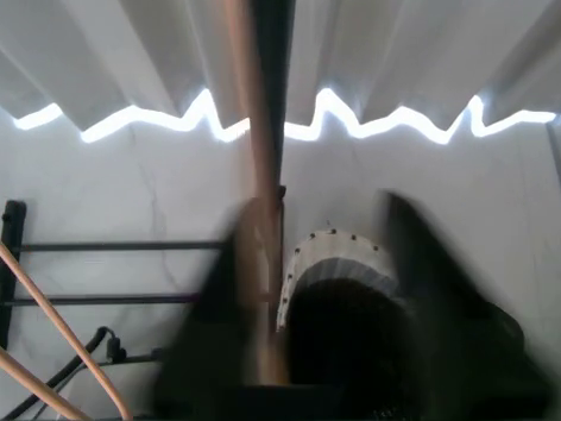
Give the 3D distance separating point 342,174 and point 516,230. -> about 20.8 in
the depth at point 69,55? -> about 34.8 in
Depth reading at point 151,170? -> about 43.5 in
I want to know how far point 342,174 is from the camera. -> about 43.9 in
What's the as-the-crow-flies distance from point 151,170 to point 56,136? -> about 11.5 in
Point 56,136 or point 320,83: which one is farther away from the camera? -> point 56,136
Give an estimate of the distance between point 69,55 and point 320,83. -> about 23.0 in
